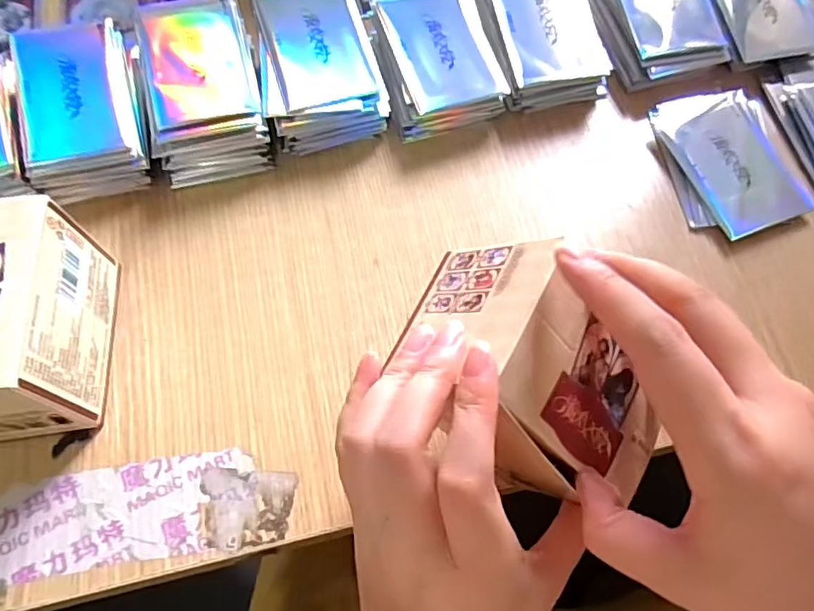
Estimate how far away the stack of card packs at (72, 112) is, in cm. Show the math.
Endpoints: (63, 26), (92, 199)
Actual size: about 10.9 cm
Size in the image = sqrt((92 - 63)^2 + (199 - 26)^2) = 175 px
Focal length: about 570 px
Distance from the camera = focal length * actual size / size in the image = 570 * 10.9 / 175 = 35.5 cm
